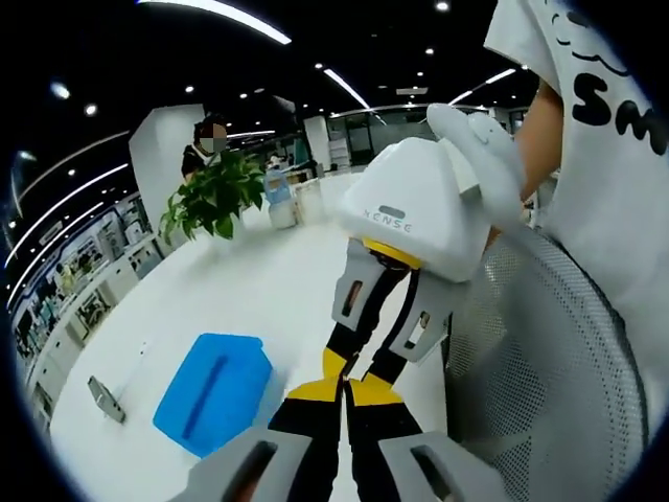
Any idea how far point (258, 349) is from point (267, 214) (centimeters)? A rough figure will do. 82
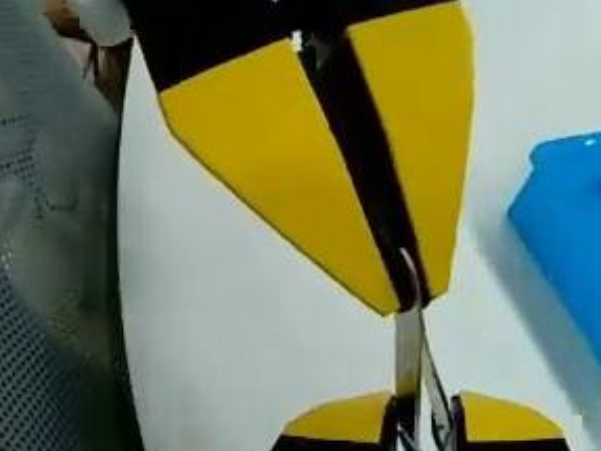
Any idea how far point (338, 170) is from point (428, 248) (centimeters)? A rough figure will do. 2
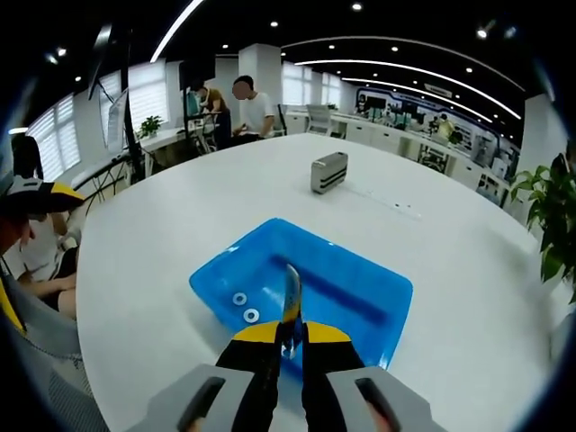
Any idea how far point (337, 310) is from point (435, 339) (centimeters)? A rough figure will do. 13
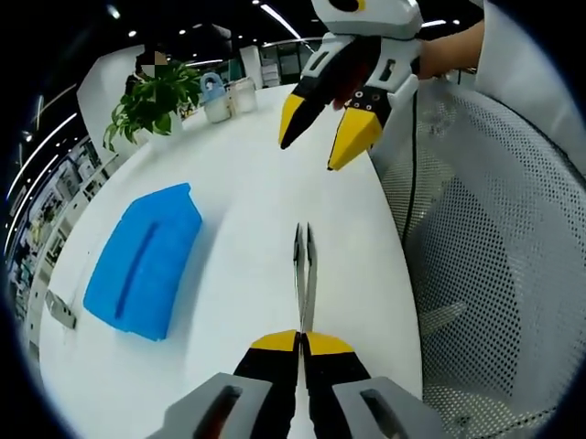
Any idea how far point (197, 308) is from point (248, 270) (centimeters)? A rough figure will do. 6
